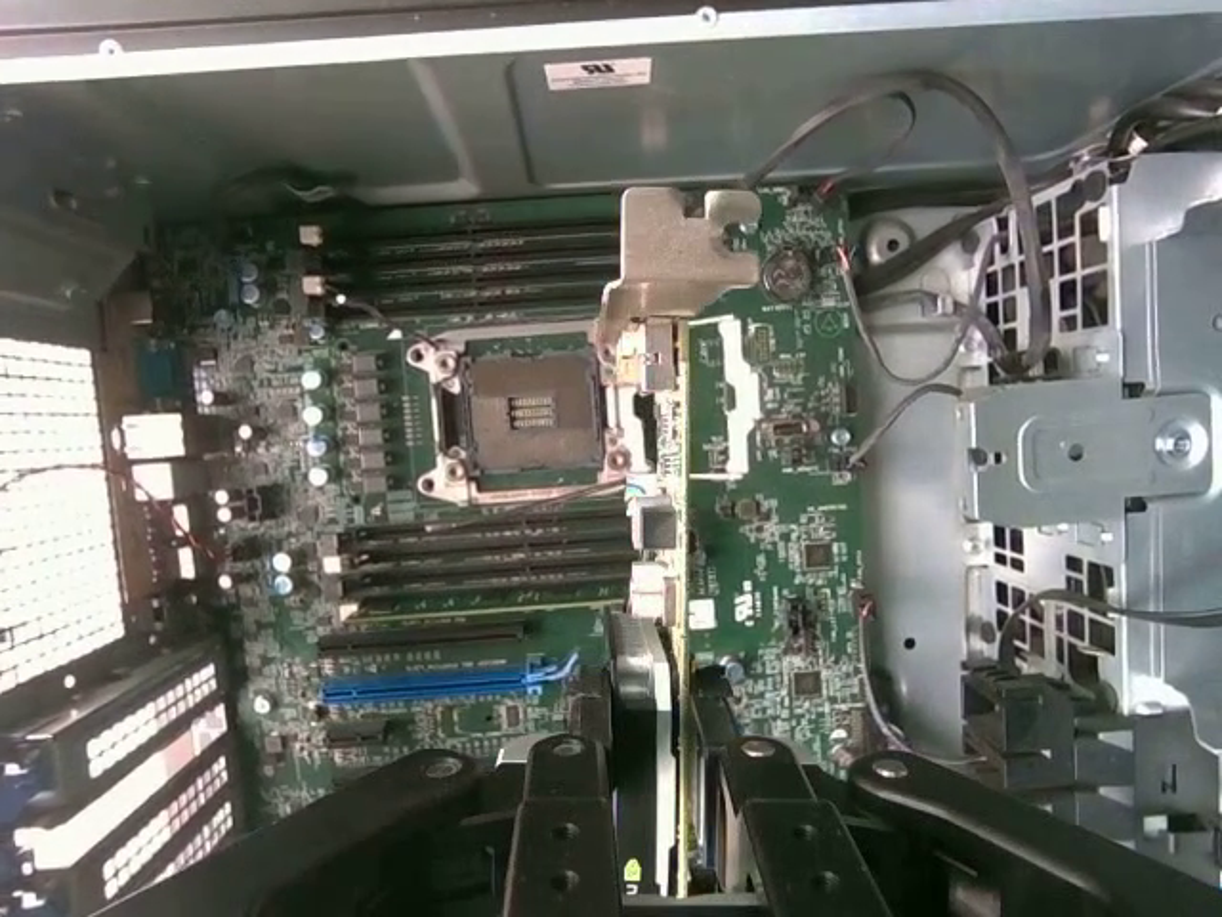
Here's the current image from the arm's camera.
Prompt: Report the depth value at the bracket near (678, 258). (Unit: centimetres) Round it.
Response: 13

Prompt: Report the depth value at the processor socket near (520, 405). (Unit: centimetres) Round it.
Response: 32

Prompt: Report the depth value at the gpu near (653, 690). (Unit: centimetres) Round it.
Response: 14

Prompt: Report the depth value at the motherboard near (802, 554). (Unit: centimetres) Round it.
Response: 33

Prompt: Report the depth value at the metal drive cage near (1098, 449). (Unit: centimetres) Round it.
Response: 25

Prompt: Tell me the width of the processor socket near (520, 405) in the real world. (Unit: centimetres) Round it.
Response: 8

